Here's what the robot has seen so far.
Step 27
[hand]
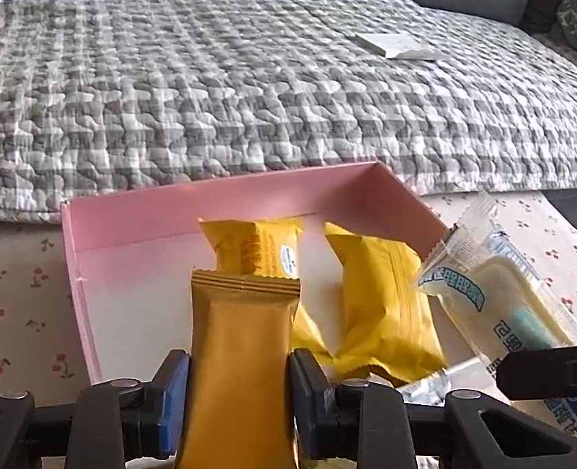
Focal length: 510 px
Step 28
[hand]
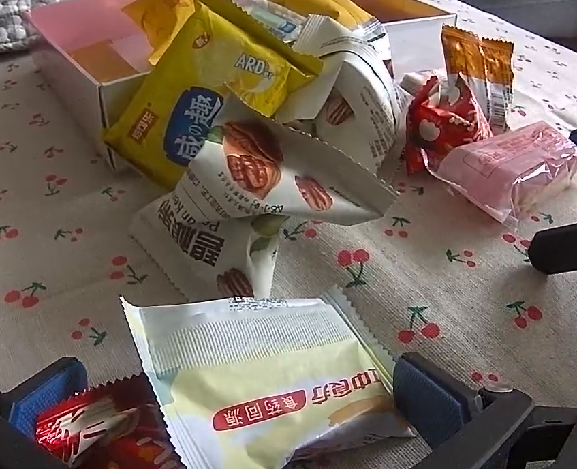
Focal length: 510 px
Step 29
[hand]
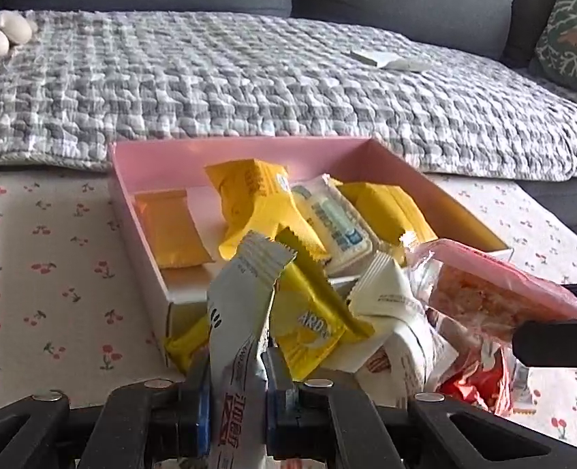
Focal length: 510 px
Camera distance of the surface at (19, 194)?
~37.6 centimeters
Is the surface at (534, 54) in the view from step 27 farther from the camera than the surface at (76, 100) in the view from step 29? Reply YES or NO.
YES
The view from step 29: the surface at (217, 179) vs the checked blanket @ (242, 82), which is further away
the checked blanket @ (242, 82)
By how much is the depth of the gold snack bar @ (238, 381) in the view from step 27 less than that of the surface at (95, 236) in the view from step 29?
22.1 centimeters
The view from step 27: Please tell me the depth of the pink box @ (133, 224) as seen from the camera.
~34.6 centimeters
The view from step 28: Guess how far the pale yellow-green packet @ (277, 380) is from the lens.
~13.4 centimeters
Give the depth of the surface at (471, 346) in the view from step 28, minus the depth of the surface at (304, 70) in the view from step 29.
-38.6 centimeters
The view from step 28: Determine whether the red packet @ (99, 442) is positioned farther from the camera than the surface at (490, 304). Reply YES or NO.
NO
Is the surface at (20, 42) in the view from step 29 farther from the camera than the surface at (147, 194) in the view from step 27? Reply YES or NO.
YES
